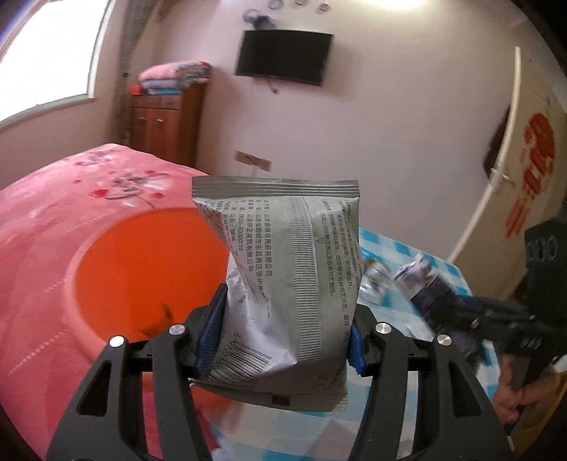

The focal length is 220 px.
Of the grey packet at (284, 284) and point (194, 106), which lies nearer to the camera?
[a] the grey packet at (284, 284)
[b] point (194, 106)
a
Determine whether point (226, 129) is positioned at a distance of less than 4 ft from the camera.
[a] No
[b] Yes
a
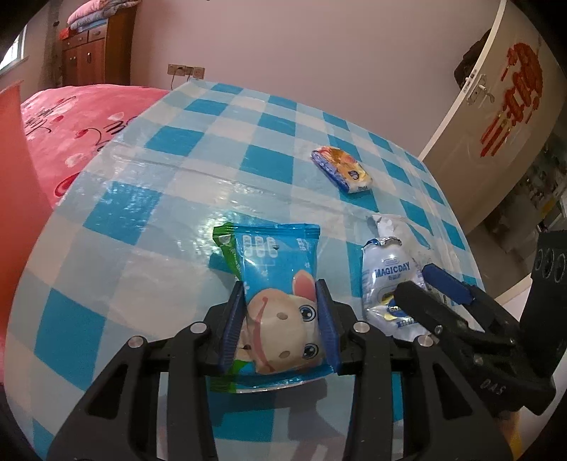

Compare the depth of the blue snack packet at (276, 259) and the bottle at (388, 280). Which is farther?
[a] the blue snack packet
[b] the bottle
b
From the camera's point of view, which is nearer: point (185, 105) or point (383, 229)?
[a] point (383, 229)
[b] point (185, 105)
a
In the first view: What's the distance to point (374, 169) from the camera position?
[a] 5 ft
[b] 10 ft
a
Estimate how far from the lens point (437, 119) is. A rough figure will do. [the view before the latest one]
3 ft
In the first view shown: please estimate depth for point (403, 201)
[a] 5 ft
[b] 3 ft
a
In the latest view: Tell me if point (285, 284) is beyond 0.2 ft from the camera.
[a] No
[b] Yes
b
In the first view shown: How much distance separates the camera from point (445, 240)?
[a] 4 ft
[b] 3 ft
a
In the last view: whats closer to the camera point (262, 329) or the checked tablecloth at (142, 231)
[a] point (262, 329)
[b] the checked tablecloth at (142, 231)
a
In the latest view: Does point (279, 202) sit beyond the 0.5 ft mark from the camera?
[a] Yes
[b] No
a
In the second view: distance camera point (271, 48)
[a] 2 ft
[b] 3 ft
b
